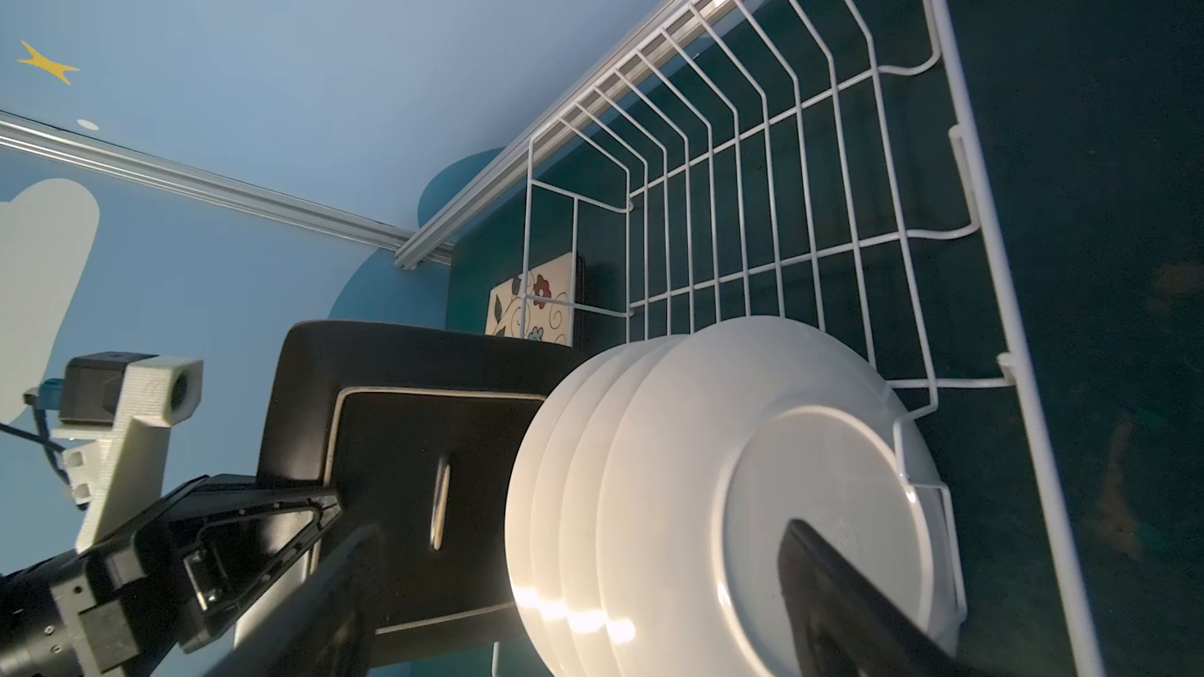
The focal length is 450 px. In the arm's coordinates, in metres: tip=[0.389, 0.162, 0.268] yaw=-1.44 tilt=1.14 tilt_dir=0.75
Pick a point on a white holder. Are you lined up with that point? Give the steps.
White holder: at (130, 423)
Spot straight below the gripper: (882, 522)
Error right in the picture ≈ -0.225 m
Error up in the picture ≈ 0.037 m
Picture right, in the arm's axes = (cos(yaw), sin(yaw)) = (cos(-1.44), sin(-1.44)) = (0.130, -0.991)
Picture up, in the arm's axes = (-sin(yaw), cos(yaw)) = (0.991, 0.130)
Move = error right · picture right + error up · picture up = -0.225 · (0.130, -0.991) + 0.037 · (0.991, 0.130) = (0.007, 0.228) m
Goal = tip + move = (0.389, 0.162) + (0.007, 0.228) = (0.396, 0.390) m
Length of the move = √(0.007² + 0.228²) = 0.228 m
Lined up (within 0.02 m)? 0.228 ≥ 0.02, so no
